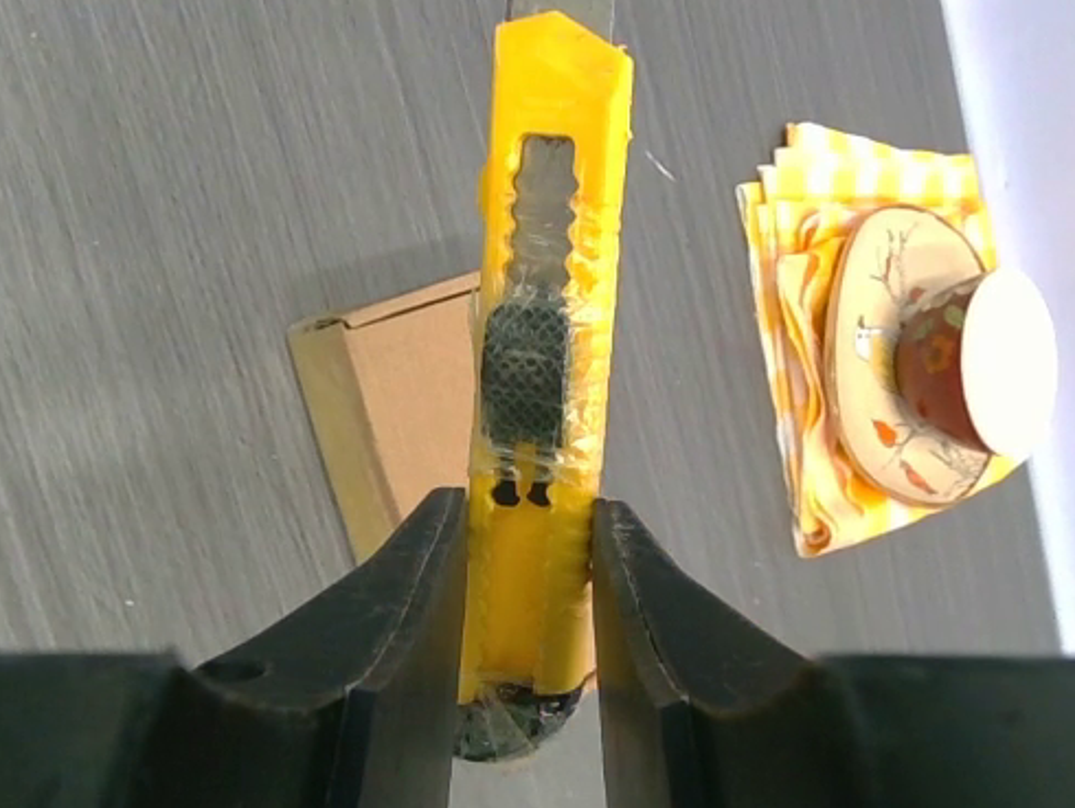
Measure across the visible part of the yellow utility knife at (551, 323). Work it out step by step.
Real size ≈ 2.1 cm
Endpoints: (479, 319), (610, 327)
Size in pixels = sqrt((610 - 479)^2 + (327 - 319)^2) = 131 px
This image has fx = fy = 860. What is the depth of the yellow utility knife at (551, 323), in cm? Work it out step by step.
Depth = focal length * real size / size in pixels = 860 * 2.1 / 131 = 13.8 cm
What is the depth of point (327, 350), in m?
0.327
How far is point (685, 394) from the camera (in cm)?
47.8
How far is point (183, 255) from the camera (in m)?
0.332
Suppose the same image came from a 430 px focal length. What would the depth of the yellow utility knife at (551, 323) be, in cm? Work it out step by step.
Depth = focal length * real size / size in pixels = 430 * 2.1 / 131 = 6.9 cm
